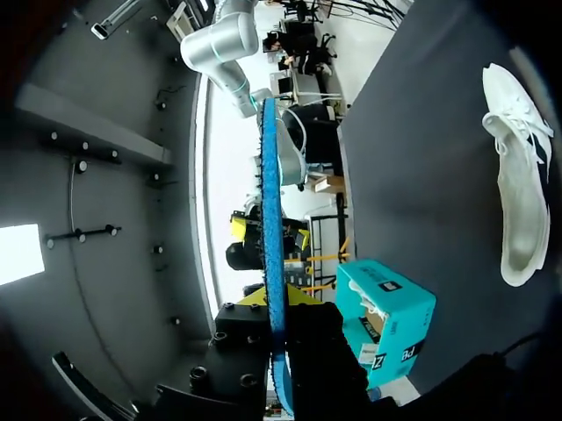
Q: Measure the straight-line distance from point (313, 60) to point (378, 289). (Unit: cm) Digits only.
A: 344
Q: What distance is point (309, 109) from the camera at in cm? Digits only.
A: 209
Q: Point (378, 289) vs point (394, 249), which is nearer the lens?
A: point (378, 289)
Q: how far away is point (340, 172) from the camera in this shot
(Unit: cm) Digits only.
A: 246
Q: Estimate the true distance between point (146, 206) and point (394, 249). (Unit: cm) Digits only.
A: 326
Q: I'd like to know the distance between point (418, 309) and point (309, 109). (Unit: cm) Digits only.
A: 239
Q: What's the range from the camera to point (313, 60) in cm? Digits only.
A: 232
